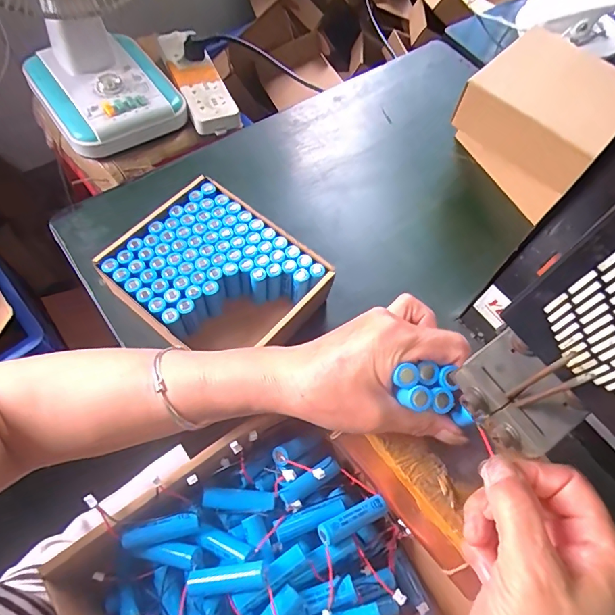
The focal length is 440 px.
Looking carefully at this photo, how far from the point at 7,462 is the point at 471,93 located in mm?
505

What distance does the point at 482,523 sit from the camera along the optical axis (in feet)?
0.74

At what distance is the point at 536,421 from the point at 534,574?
0.205 ft

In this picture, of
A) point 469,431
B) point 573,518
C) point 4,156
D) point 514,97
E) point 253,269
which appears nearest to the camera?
point 573,518

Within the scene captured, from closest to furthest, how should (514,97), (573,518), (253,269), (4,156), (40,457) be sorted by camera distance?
(573,518)
(40,457)
(253,269)
(514,97)
(4,156)

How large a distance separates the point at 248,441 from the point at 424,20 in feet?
3.52

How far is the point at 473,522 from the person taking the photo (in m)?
0.23

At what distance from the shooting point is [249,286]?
0.40m

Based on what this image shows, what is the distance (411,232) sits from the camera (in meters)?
0.49

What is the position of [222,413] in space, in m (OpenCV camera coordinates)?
(-0.054, 0.068, 0.278)

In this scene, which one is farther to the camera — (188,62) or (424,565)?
(188,62)

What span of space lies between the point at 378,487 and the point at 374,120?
1.435ft

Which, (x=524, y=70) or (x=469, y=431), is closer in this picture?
(x=469, y=431)

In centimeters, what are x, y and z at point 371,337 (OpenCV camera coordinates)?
(3.5, 1.7, 24.2)

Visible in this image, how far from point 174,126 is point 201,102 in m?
0.06

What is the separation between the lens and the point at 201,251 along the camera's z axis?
0.39 meters

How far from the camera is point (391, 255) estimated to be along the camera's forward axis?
0.47m

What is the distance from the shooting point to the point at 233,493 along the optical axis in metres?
0.30

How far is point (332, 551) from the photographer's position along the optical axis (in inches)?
10.95

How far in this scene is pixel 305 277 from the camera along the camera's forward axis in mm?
386

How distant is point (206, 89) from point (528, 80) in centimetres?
54.4

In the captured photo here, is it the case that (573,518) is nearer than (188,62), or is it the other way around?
(573,518)

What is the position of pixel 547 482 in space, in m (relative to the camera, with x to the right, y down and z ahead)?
(0.121, 0.088, 0.221)
